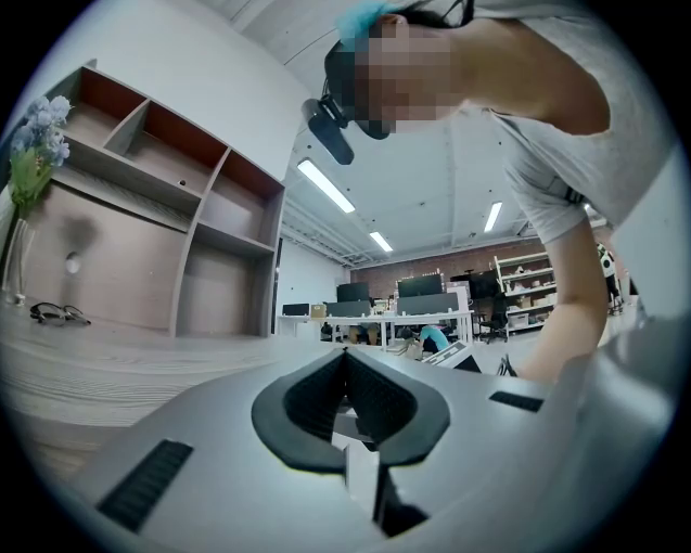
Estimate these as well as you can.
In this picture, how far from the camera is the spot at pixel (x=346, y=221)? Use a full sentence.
The spot at pixel (x=346, y=221) appears at a camera distance of 3.62 meters.
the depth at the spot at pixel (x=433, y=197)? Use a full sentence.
In camera coordinates, the spot at pixel (x=433, y=197) has a depth of 2.83 meters.
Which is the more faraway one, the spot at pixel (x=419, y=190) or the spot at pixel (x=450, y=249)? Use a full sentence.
Between the spot at pixel (x=419, y=190) and the spot at pixel (x=450, y=249), the object deeper in the scene is the spot at pixel (x=450, y=249).
